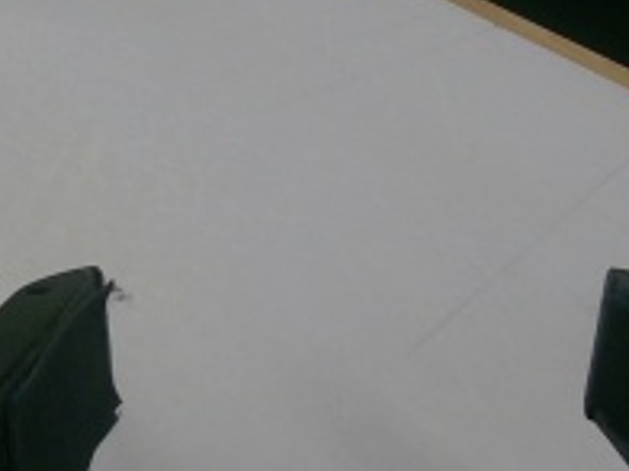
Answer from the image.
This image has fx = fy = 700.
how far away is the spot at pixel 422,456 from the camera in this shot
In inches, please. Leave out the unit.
6.9
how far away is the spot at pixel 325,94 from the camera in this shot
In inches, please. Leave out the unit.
12.5
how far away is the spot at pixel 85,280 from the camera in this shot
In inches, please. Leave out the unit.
3.7
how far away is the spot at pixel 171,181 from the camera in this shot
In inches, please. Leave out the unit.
9.4
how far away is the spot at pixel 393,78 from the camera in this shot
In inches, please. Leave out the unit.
13.7
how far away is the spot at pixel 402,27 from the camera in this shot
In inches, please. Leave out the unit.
16.0
